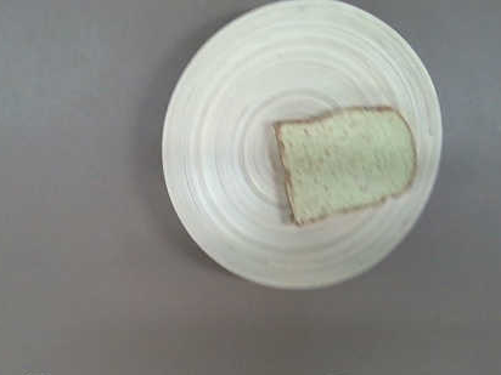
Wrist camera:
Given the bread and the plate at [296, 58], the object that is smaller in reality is the bread.
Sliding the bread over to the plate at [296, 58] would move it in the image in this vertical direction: up.
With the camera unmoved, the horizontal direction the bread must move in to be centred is left.
